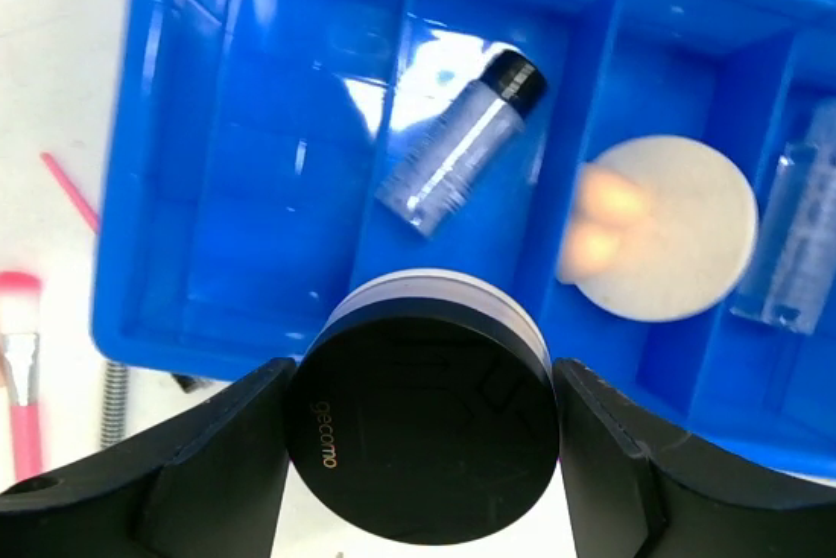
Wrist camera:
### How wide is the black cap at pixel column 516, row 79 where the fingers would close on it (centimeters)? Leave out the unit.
2.7

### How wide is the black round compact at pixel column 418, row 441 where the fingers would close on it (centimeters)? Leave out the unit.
5.8

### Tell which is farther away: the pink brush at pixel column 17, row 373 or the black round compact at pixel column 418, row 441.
pink brush

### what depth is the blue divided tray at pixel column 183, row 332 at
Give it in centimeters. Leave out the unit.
23.9

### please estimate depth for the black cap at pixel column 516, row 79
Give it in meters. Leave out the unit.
0.265

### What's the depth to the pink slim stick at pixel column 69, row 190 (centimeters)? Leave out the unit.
28.1

